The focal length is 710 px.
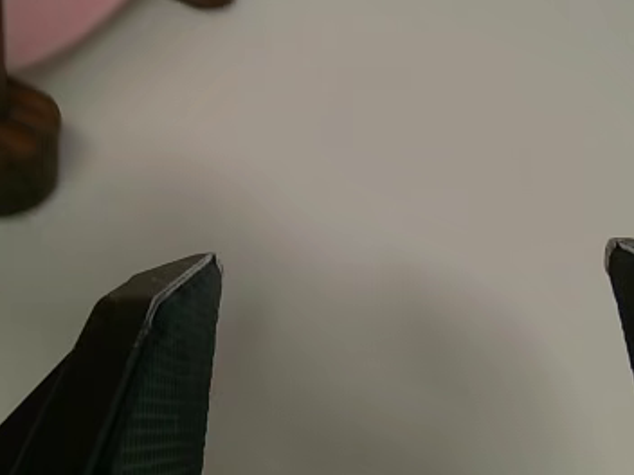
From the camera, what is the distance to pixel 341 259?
0.164 meters

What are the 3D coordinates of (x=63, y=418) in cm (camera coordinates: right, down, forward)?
(-2.3, 1.6, 6.5)

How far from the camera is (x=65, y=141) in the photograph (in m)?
0.171

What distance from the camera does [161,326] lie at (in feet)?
0.249

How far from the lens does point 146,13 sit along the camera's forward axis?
0.688 feet

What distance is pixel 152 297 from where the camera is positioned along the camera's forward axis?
7.9 cm

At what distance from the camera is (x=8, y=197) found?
153 mm

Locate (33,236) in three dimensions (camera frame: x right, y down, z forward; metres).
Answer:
(-0.059, 0.000, 0.151)

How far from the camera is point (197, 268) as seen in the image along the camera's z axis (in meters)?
0.093

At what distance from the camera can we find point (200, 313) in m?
0.092

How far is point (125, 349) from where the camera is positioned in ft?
0.232

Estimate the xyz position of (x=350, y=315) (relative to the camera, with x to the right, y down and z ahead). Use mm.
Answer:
(7, 16, 150)
